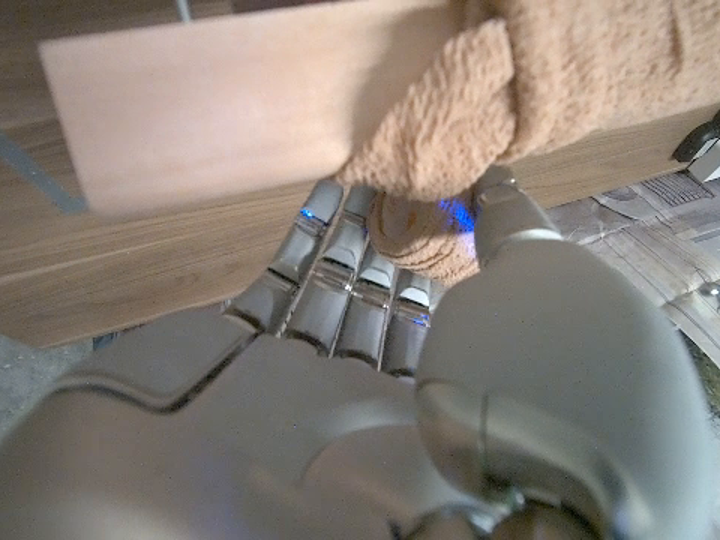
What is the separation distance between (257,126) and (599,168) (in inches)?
29.00

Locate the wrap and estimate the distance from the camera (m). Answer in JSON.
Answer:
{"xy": [417, 240], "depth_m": 0.117}

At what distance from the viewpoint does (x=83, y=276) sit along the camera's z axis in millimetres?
469

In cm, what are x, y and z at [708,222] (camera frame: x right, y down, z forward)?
(69.7, -8.6, 63.5)

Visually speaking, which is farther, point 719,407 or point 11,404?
point 11,404

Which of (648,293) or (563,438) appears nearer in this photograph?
(563,438)

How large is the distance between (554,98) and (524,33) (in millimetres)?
16

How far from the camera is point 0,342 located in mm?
513

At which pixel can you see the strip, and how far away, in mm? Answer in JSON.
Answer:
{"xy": [219, 113], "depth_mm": 86}

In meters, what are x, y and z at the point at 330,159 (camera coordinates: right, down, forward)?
(-0.008, -0.028, 0.094)

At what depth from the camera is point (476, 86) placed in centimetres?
8.3

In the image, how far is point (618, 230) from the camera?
0.626 metres

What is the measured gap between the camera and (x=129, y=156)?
0.278 ft

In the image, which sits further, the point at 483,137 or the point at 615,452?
the point at 483,137

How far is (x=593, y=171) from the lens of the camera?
2.052 ft

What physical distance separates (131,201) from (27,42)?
1.000 ft

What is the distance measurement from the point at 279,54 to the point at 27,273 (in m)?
0.534

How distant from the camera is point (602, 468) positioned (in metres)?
0.041

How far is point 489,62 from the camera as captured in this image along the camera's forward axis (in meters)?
0.081
